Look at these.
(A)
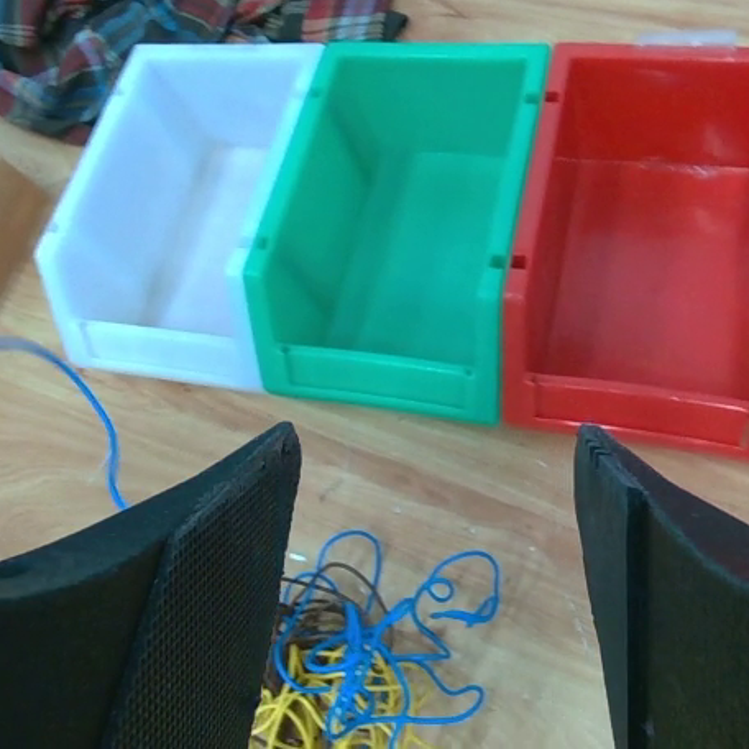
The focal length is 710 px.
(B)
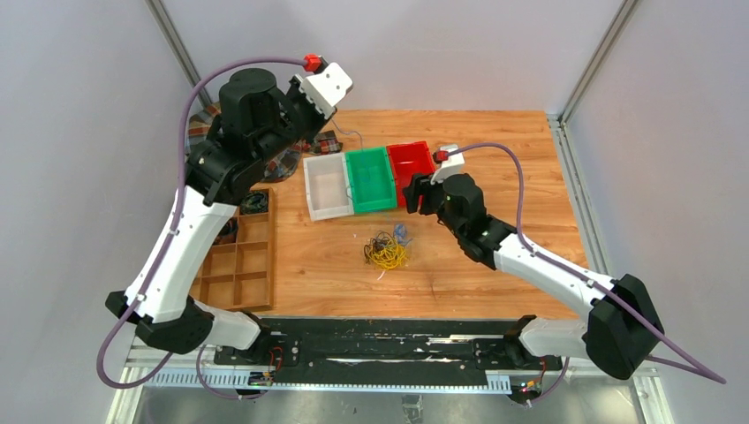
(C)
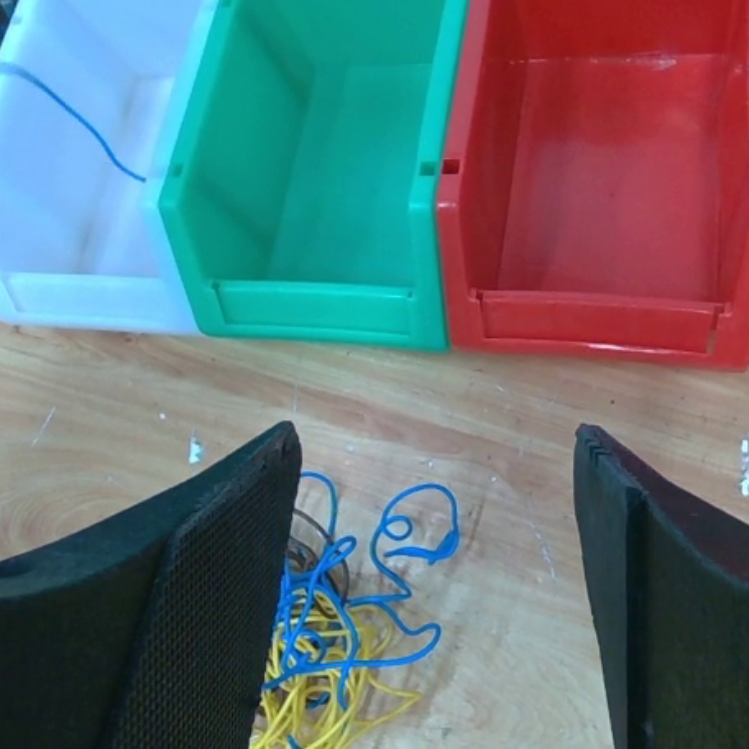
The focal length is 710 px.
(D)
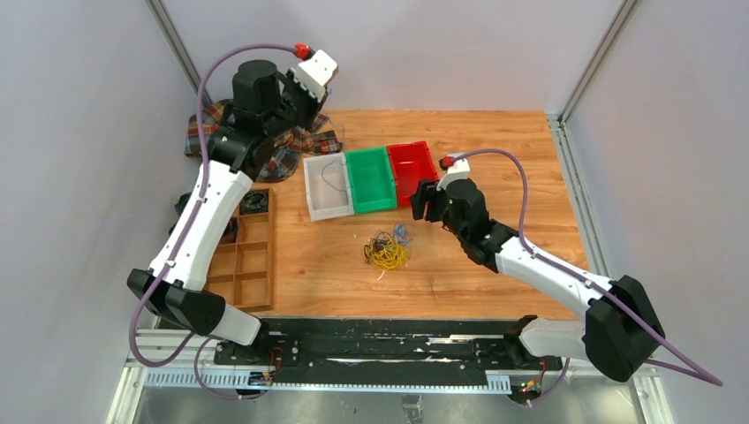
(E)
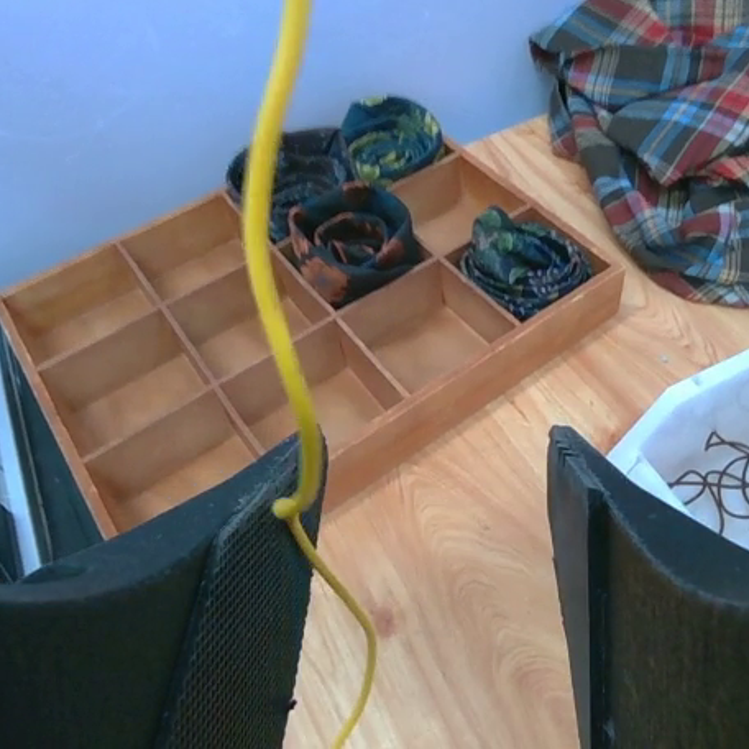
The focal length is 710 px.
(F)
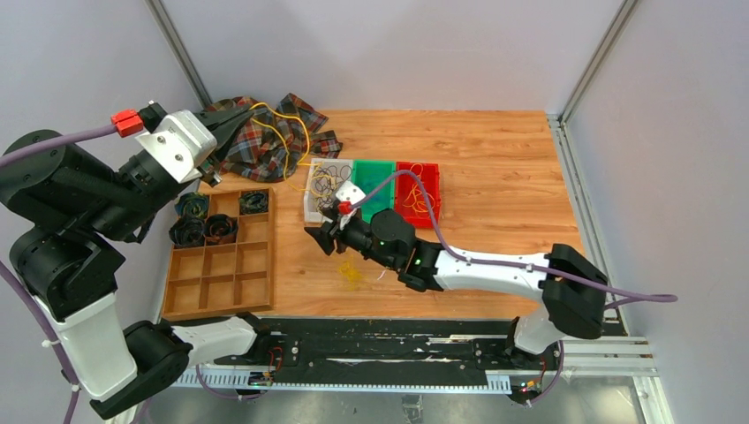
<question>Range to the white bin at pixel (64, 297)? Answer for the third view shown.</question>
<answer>About 34 centimeters.</answer>
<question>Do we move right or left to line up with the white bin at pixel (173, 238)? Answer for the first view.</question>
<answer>Left.</answer>
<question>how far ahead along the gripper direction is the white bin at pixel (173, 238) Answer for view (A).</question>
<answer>About 25 centimeters.</answer>
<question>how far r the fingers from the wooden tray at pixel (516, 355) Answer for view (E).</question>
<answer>About 30 centimeters.</answer>
